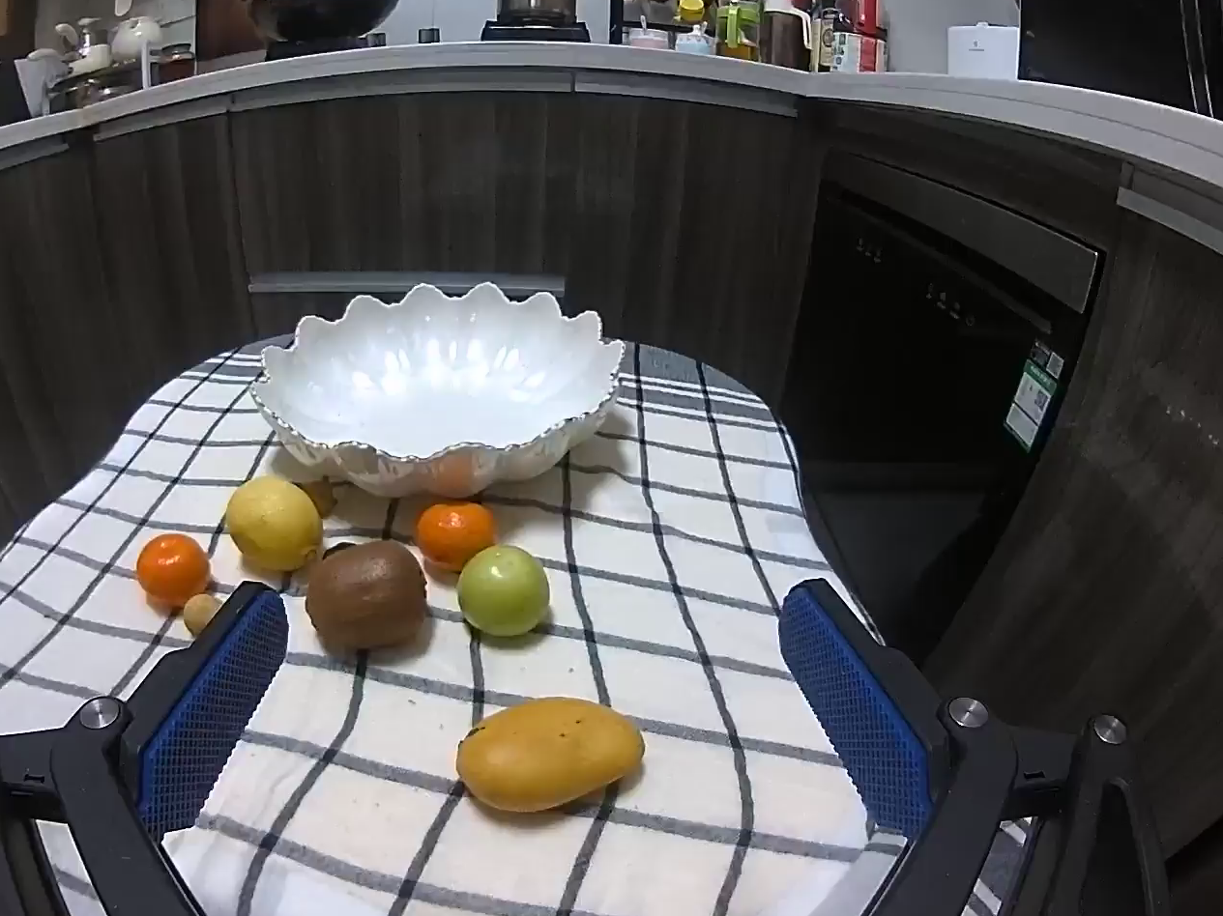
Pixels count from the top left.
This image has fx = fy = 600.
Using column numbers that increase to the right, is the column of the pale green apple the bigger number compared with the yellow lemon? Answer: yes
A scan reads the image's pixels row by row starting from the top. Which does it reach first, the brown kiwi or the yellow-orange mango? Answer: the brown kiwi
Suppose the pale green apple leans over sideways onto the yellow lemon. Which side of the pale green apple should be propped, right or left, camera's view? Answer: left
Along the camera's left-right direction, which way would the brown kiwi have to move to get closer to the yellow-orange mango: left or right? Answer: right
To centre the brown kiwi by extending the frame, which side should I extend, right or left? Answer: left
